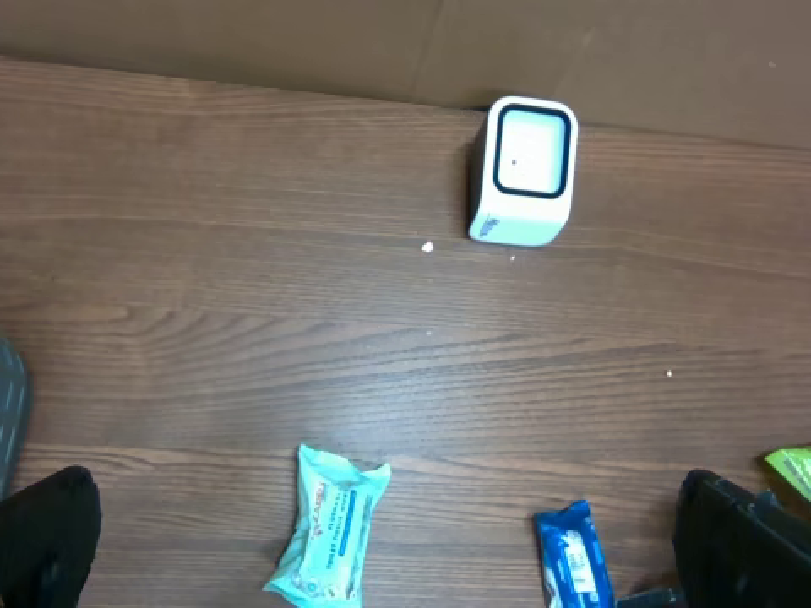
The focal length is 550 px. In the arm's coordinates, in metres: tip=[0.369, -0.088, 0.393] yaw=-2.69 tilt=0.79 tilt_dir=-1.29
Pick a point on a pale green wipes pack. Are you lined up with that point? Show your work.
Pale green wipes pack: pixel (316, 580)
Spot straight below the gripper: (299, 488)
Offset right in the image ≈ 0.016 m
Offset up in the image ≈ -0.068 m
Image right, in the arm's axes = (cos(yaw), sin(yaw)) = (cos(-2.69), sin(-2.69)) = (-0.900, -0.436)
Image up, in the arm's axes = (-sin(yaw), cos(yaw)) = (0.436, -0.900)
Move = offset right * image right + offset up * image up = 0.016 * (-0.900, -0.436) + (-0.068) * (0.436, -0.900) = (-0.044, 0.054) m
New position = tip + move = (0.369, -0.088) + (-0.044, 0.054) = (0.325, -0.034) m
Distance to move = sqrt((-0.044)^2 + 0.054^2) = 0.070 m
Lined up (within 0.02 m)? 0.070 >= 0.02, so no
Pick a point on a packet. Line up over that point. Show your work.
Packet: pixel (571, 554)
Spot straight below the gripper: (299, 488)
Offset right in the image ≈ 0.234 m
Offset up in the image ≈ -0.054 m
Image right, in the arm's axes = (cos(yaw), sin(yaw)) = (cos(-2.69), sin(-2.69)) = (-0.900, -0.436)
Image up, in the arm's axes = (-sin(yaw), cos(yaw)) = (0.436, -0.900)
Move = offset right * image right + offset up * image up = 0.234 * (-0.900, -0.436) + (-0.054) * (0.436, -0.900) = (-0.234, -0.053) m
New position = tip + move = (0.369, -0.088) + (-0.234, -0.053) = (0.135, -0.141) m
Distance to move = sqrt((-0.234)^2 + (-0.053)^2) = 0.240 m
Lined up before the move (within 0.02 m)? 0.240 >= 0.02, so no
